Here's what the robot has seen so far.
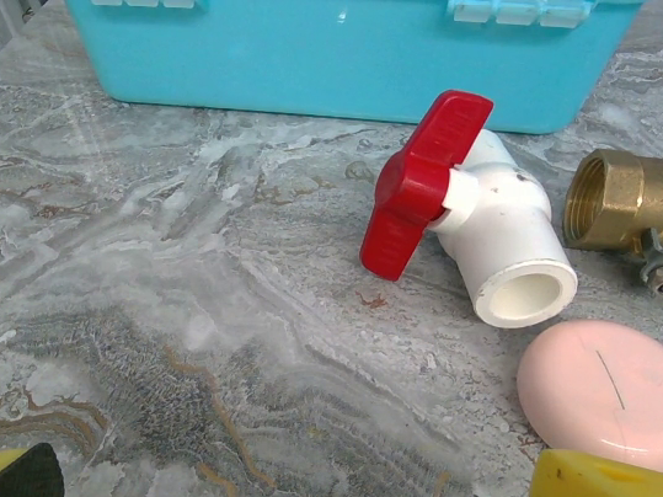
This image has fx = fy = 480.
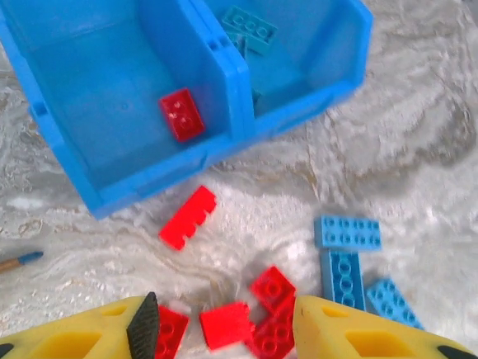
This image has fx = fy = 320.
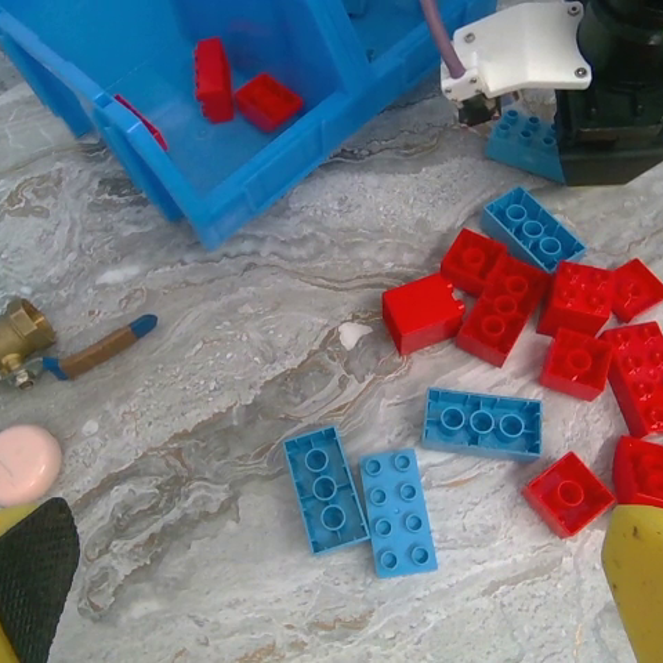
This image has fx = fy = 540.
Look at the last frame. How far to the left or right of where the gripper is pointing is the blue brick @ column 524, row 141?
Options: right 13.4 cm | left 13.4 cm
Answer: right 13.4 cm
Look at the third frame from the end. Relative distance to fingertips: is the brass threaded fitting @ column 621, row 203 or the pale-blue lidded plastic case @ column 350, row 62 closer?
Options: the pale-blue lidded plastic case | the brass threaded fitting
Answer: the brass threaded fitting
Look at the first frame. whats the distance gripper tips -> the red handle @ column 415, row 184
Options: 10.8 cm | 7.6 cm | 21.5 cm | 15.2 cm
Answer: 10.8 cm
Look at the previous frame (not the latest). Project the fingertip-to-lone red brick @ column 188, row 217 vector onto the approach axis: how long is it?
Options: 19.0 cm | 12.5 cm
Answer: 19.0 cm
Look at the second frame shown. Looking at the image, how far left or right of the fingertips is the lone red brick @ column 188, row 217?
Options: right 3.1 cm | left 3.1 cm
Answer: left 3.1 cm
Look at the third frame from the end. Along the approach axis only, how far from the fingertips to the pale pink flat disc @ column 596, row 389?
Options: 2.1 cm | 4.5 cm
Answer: 4.5 cm
